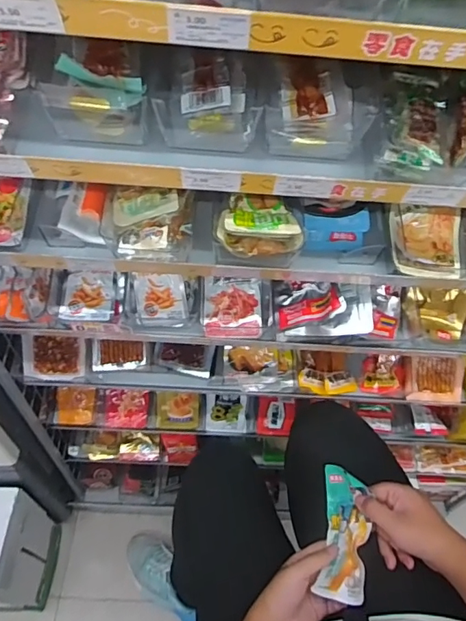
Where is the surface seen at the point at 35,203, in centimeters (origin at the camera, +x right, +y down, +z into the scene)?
(-21.8, -11.8, 52.5)

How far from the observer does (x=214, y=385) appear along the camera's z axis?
0.76m

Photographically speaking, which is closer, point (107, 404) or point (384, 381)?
point (384, 381)

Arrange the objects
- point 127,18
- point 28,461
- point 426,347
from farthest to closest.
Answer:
point 28,461
point 426,347
point 127,18

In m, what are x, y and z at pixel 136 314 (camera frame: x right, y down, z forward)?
(-0.129, 0.006, 0.638)

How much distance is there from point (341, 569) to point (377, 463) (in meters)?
0.20

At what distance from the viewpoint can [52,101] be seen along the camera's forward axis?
384mm

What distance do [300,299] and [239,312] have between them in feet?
0.28

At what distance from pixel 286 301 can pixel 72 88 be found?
1.173ft

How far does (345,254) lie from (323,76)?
0.19 m

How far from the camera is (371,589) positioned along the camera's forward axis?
0.72m

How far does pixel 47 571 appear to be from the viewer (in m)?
1.13

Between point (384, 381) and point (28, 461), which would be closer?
point (384, 381)

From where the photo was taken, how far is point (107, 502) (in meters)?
1.16

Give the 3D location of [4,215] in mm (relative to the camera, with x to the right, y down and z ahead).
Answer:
(-246, -102, 515)

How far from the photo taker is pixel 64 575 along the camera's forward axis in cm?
117.6

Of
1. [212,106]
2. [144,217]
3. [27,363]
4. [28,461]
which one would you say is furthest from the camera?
[28,461]

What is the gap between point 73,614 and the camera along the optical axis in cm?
114.7

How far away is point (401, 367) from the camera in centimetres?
78.1

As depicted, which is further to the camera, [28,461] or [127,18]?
[28,461]

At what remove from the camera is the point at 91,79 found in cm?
38.5

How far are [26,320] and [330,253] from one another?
0.38 metres

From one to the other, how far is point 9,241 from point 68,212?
0.07 metres
